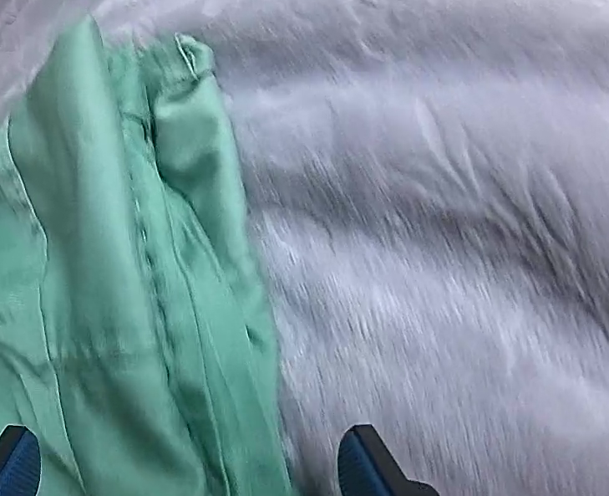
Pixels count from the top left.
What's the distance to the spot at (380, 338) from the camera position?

about 5.8in

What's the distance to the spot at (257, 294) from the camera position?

about 6.7in

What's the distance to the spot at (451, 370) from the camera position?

about 5.3in

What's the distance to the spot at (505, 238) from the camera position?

about 5.2in

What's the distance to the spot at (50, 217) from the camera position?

about 7.1in

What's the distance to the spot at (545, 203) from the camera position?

about 5.0in

